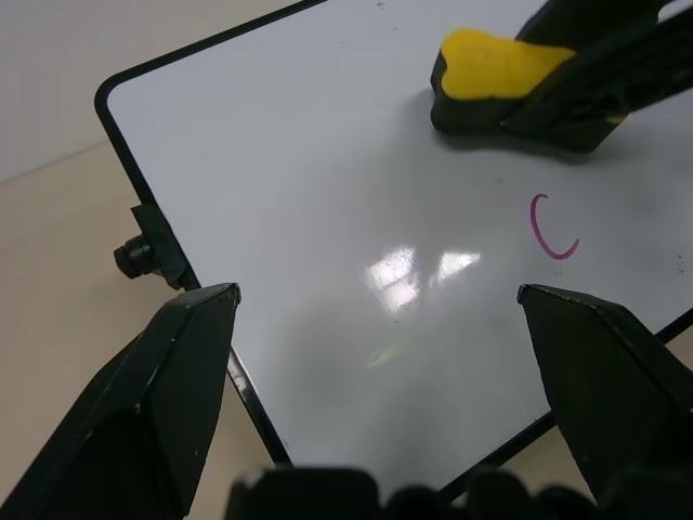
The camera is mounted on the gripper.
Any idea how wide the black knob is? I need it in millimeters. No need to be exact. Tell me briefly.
Maybe 13 mm.

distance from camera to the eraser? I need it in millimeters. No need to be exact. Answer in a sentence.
It's 150 mm away.

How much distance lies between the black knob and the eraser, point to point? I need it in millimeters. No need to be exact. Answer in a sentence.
That's roughly 140 mm.

